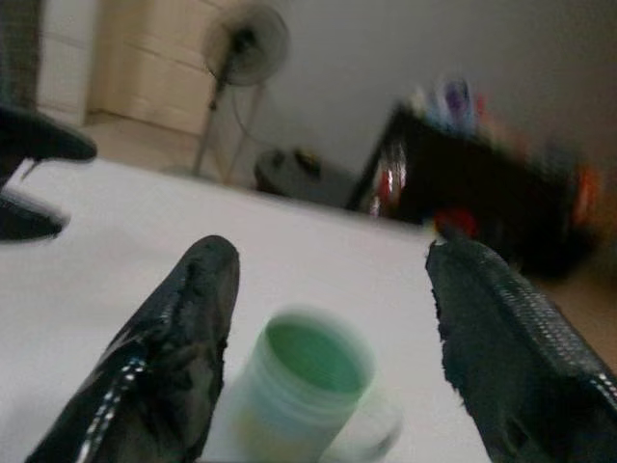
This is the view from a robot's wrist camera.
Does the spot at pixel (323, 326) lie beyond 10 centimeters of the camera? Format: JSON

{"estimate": true}

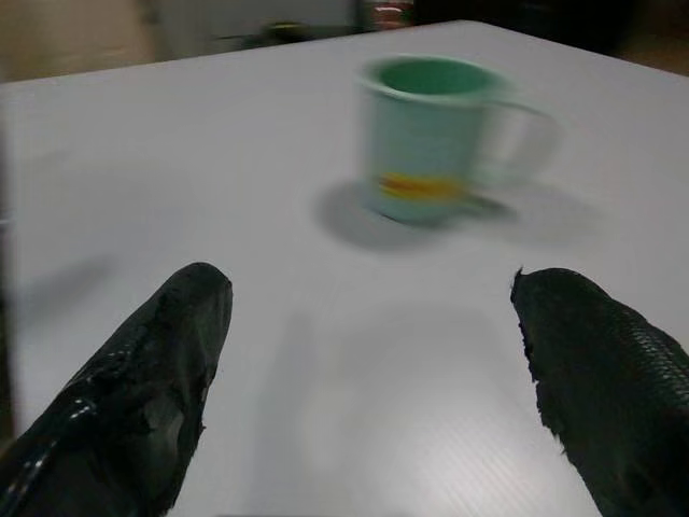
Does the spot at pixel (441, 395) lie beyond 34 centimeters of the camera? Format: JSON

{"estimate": false}

